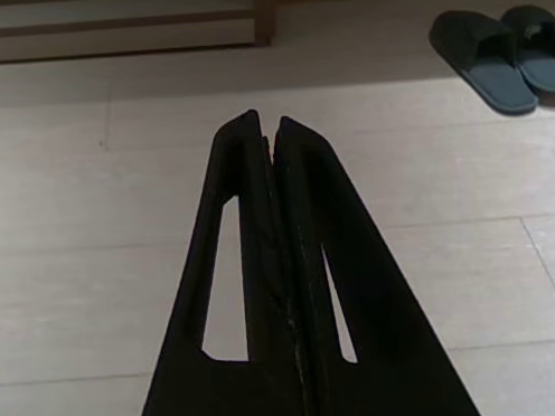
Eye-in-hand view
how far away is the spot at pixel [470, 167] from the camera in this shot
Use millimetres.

1087

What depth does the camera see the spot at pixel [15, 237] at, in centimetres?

96.5

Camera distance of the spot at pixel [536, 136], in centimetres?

113.3

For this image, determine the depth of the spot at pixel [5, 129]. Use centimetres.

111.7

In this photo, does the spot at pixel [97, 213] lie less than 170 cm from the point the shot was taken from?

Yep

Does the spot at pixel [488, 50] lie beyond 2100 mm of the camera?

Nope

